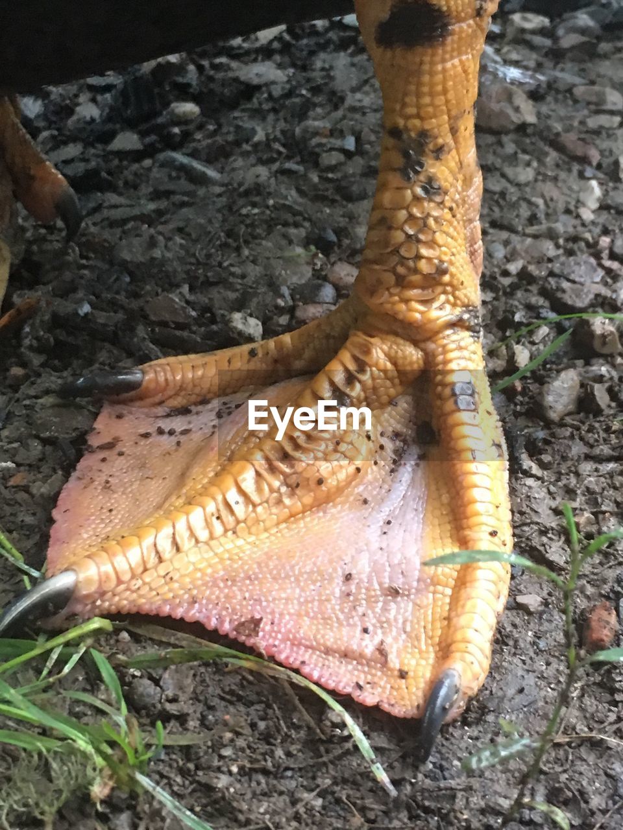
Measure how far the grass blade at (269, 670) and the pebble at (189, 168) are from each other. I need it in centimetres. Reply in plain English. The grass blade at (269, 670) and the pebble at (189, 168) sit about 17 centimetres from each other.
Which one is closer to the lens, the spot at (241, 375) or the pebble at (189, 168), in this image? Reply in plain English. Between the spot at (241, 375) and the pebble at (189, 168), the one more in the foreground is the spot at (241, 375).
what's the real distance the spot at (472, 596) to the spot at (241, 375)
I need it in centimetres. Reply in plain English. The distance of the spot at (472, 596) from the spot at (241, 375) is about 7 centimetres.
How far away from the viewer does the spot at (472, 596) sit, in centimetres? Reply in plain English. The camera's distance to the spot at (472, 596) comes out to 20 centimetres.
